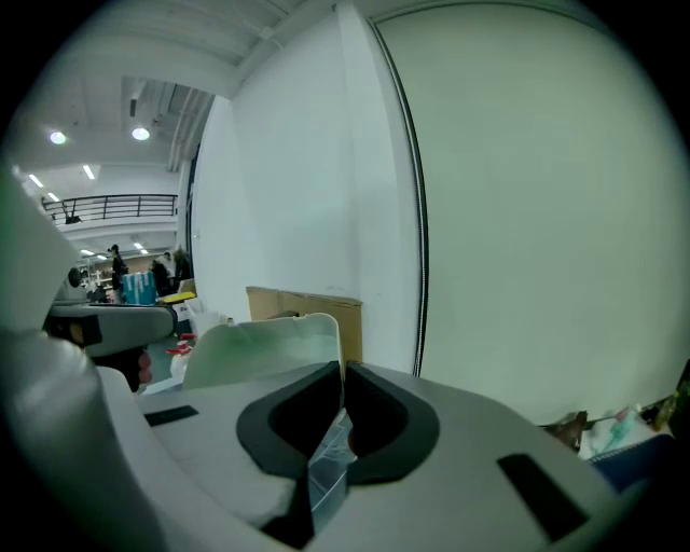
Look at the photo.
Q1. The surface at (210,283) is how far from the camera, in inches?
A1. Around 47.2 in.

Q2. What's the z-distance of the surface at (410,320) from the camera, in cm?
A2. I'd estimate 40.0 cm.

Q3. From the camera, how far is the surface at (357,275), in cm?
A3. Around 39.1 cm.

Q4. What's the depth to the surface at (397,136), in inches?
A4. 12.7 in.

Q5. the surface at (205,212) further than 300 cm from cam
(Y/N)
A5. N

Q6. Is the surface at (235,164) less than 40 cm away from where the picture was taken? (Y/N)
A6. N

